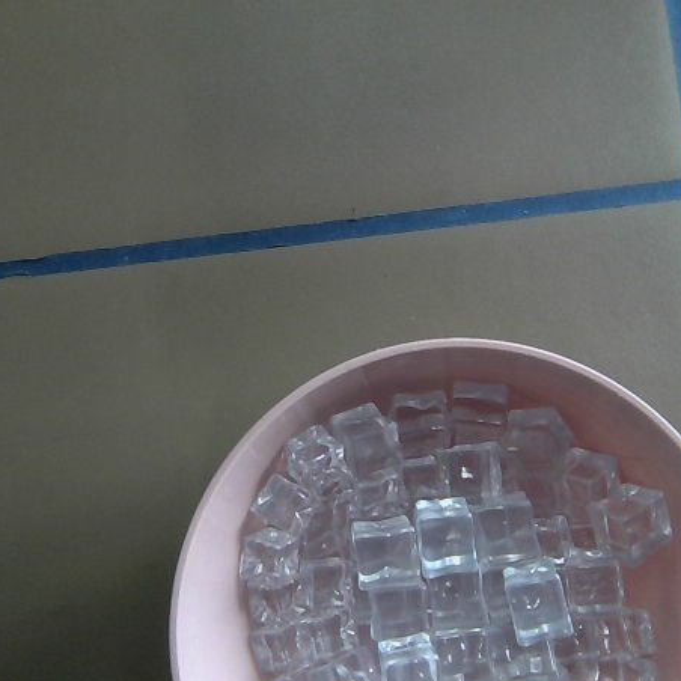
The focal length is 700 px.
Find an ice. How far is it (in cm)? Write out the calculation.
Location: (633, 526)
Edge pixels: (600, 543), (665, 502)
Apparent size = √((665 − 600)² + (543 − 502)²) = 77 px
True size ≈ 3.1 cm
Depth = focal length × true size / apparent size = 700 × 3.1 / 77 = 28.2 cm
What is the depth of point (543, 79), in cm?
35.3
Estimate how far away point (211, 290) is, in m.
0.353
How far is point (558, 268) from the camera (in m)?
0.346
